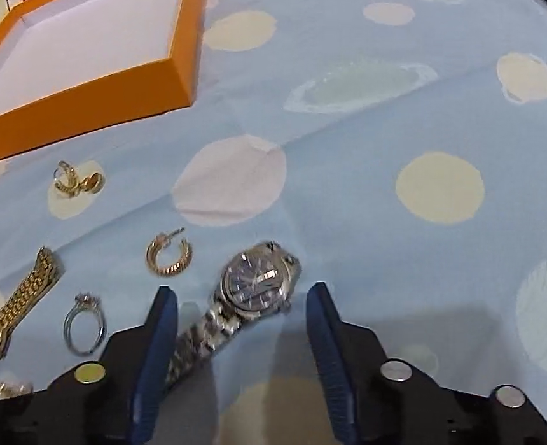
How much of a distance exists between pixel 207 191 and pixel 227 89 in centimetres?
6.3

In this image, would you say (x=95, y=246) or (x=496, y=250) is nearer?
(x=496, y=250)

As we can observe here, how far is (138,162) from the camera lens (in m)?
0.177

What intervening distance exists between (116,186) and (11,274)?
0.070 meters

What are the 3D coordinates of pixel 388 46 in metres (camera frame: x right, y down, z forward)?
(0.062, -0.091, 0.186)

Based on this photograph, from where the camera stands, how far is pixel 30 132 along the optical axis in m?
0.189

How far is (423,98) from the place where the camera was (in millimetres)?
164

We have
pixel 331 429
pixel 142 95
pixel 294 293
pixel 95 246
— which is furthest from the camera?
pixel 142 95

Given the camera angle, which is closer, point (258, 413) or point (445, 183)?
point (258, 413)

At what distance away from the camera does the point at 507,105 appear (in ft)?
0.501

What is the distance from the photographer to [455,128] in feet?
0.500

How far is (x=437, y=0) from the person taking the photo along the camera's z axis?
20.2cm

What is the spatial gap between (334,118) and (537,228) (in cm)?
9.7

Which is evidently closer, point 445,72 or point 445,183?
point 445,183

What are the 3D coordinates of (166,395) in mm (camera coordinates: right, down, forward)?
(-35, 59, 120)

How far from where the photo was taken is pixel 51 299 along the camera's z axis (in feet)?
0.484

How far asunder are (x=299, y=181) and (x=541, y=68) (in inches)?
5.75

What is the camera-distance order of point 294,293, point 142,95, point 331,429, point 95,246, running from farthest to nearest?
point 142,95, point 95,246, point 294,293, point 331,429

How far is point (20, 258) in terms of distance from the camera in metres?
0.162

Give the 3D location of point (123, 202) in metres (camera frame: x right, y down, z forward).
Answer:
(-0.066, -0.009, 0.166)

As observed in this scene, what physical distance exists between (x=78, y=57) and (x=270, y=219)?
0.211m

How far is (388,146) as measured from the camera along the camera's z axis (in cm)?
15.4
